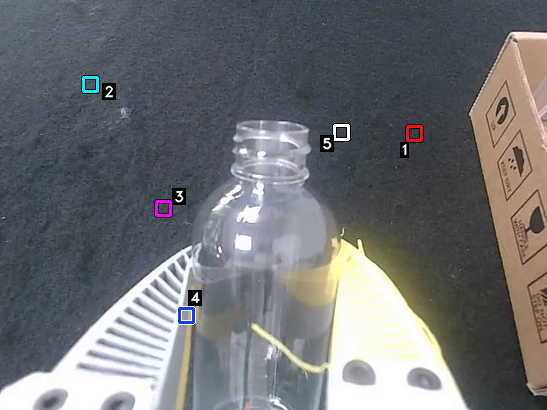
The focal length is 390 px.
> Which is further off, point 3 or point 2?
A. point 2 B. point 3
A.
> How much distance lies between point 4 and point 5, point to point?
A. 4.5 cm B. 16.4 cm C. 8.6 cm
B.
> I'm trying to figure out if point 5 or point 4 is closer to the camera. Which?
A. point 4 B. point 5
A.
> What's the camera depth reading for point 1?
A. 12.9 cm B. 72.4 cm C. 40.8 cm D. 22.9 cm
D.
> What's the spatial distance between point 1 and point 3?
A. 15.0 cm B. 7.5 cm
A.
